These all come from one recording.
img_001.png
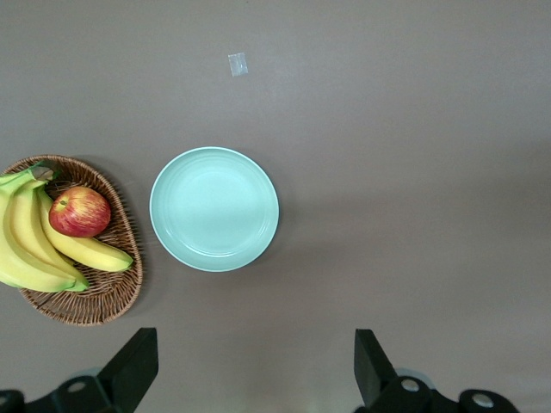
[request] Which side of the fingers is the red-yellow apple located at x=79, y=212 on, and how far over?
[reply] 26.6 cm to the left
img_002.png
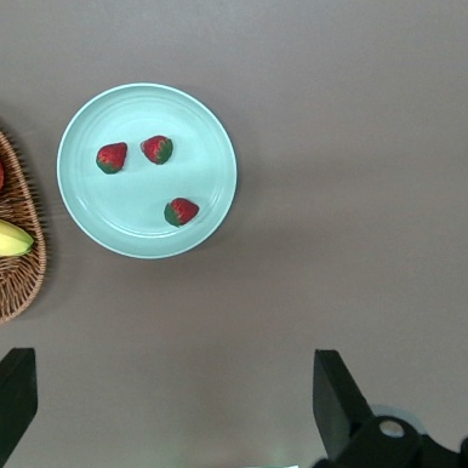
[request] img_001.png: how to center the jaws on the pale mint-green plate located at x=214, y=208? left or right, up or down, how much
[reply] 9.1 cm to the left; 3.2 cm up
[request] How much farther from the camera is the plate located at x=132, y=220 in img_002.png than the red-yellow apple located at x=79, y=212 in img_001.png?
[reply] 9.0 cm
